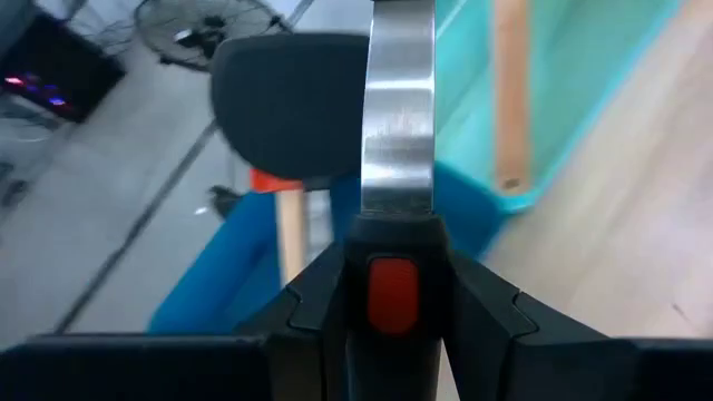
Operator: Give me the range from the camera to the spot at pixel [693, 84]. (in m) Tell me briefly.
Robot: The depth of the spot at pixel [693, 84] is 0.269 m.
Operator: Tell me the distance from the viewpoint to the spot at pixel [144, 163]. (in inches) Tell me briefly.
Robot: The distance from the camera to the spot at pixel [144, 163] is 70.6 in.
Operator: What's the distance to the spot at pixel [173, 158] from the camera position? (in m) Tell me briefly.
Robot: The spot at pixel [173, 158] has a depth from the camera of 1.718 m.
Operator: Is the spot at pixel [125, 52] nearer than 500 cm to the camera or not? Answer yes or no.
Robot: Yes.
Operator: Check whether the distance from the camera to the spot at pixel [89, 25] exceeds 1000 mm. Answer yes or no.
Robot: Yes.
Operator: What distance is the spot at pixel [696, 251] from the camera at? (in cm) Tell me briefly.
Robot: Seen from the camera, the spot at pixel [696, 251] lies at a depth of 23.5 cm.
